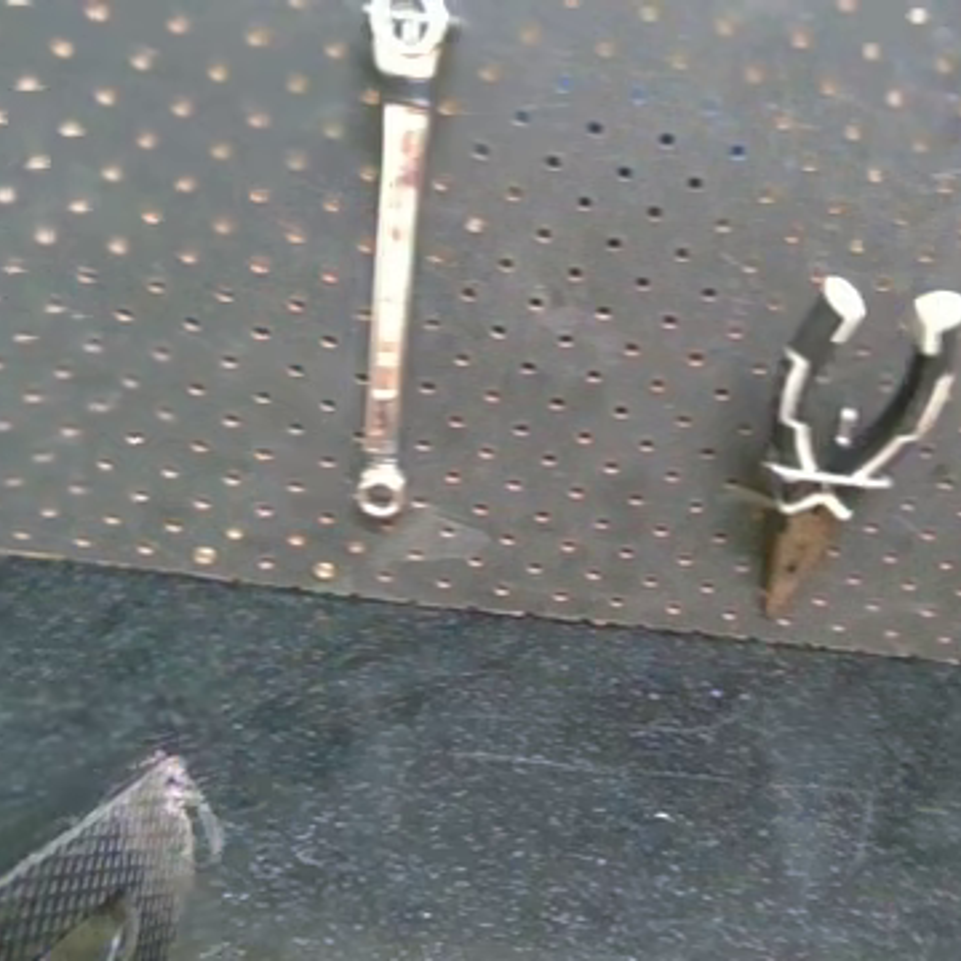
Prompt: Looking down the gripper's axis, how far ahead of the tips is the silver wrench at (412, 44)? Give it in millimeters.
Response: About 257 millimeters.

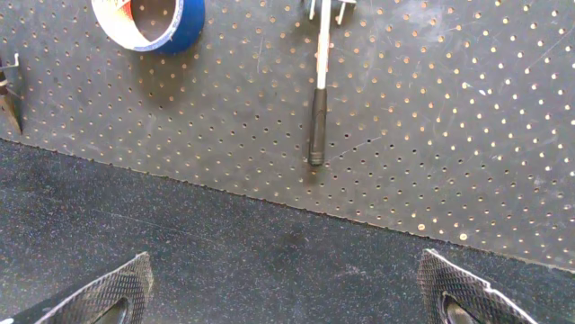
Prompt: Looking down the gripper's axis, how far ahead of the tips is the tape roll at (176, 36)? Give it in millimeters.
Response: About 237 millimeters.

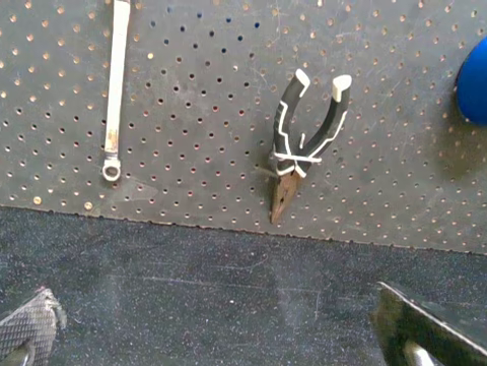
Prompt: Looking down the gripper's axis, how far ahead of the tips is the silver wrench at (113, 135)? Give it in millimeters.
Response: About 239 millimeters.

